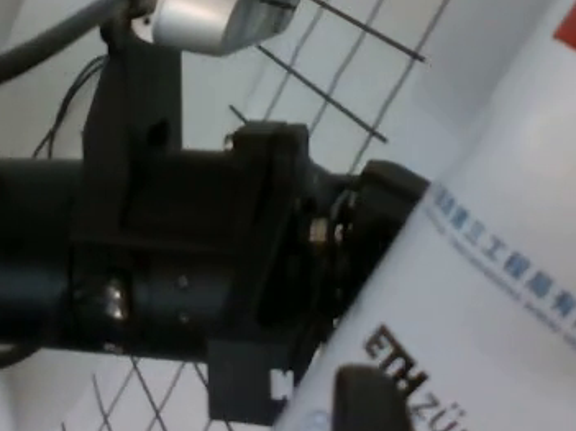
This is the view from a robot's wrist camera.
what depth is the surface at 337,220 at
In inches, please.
In this image, the depth of the surface at 337,220 is roughly 10.4 in.

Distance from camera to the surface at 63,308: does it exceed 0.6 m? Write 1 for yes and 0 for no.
0

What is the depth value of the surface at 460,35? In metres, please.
The distance between the lens and the surface at 460,35 is 0.453 m.

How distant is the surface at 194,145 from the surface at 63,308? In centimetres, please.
The surface at 63,308 and the surface at 194,145 are 36.9 cm apart.

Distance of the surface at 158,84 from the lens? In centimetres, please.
Measured from the camera, the surface at 158,84 is 27.6 cm away.

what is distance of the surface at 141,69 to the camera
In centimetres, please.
The camera sees the surface at 141,69 at a depth of 26.4 cm.

